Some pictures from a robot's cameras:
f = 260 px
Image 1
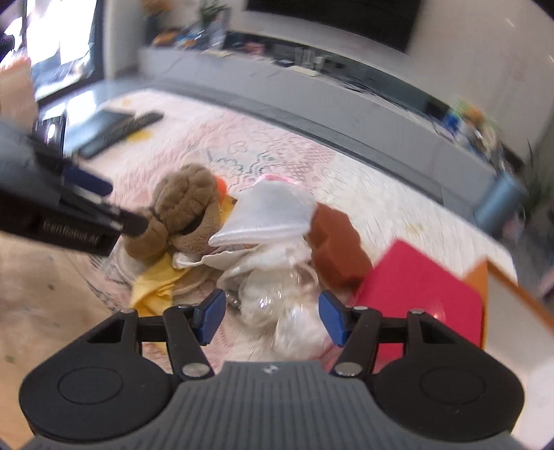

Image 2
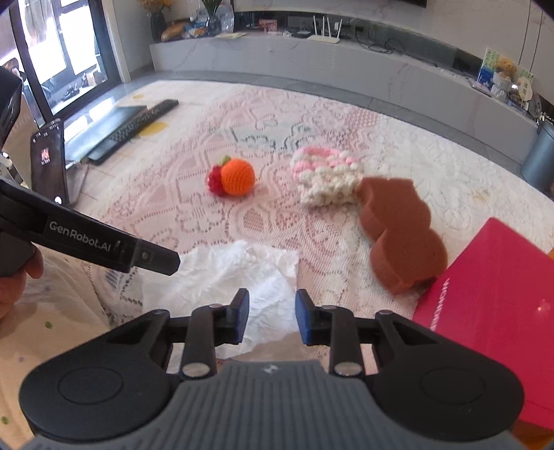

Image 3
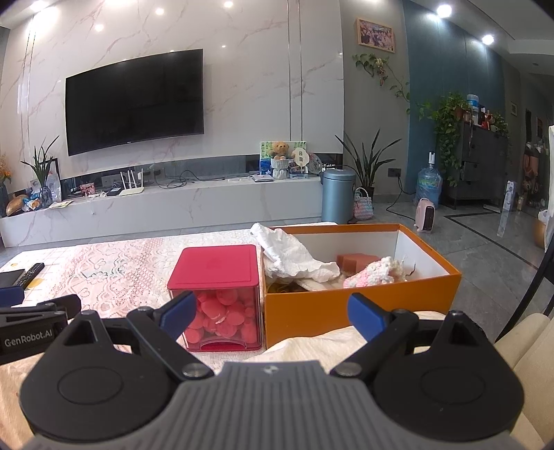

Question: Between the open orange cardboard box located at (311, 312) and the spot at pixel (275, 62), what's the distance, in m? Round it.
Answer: about 2.0 m

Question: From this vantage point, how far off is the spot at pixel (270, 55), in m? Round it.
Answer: about 1.7 m

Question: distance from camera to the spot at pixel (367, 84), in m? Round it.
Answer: about 1.9 m

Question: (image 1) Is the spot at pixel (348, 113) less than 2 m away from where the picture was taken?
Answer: yes

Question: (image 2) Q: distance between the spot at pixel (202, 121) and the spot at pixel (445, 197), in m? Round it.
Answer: about 0.4 m

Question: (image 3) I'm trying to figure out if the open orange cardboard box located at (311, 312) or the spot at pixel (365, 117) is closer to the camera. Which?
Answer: the open orange cardboard box located at (311, 312)

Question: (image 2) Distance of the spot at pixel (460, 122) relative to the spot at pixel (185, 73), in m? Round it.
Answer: about 2.1 m

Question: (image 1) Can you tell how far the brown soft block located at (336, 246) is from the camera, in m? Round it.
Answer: about 0.3 m

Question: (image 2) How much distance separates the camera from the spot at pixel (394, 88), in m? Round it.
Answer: about 1.2 m

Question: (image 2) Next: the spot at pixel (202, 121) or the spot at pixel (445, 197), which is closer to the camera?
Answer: the spot at pixel (445, 197)

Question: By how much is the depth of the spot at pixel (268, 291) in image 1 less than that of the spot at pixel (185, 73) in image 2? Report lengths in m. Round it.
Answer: 1.6 m

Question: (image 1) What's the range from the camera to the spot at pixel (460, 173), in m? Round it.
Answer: about 1.3 m

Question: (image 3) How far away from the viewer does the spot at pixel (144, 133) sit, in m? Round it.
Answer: about 1.7 m

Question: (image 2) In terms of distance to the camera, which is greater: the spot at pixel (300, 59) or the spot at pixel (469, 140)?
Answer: the spot at pixel (300, 59)

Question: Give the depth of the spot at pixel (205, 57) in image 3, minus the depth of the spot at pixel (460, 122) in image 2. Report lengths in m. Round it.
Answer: 0.5 m

